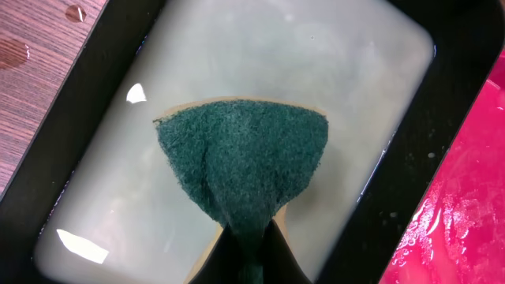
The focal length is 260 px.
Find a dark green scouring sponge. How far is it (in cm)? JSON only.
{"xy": [242, 145], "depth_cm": 8.0}
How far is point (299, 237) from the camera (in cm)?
17.4
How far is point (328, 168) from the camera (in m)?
0.174
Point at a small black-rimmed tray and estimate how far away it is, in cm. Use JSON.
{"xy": [461, 23], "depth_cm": 15.5}
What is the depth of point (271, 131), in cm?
8.2
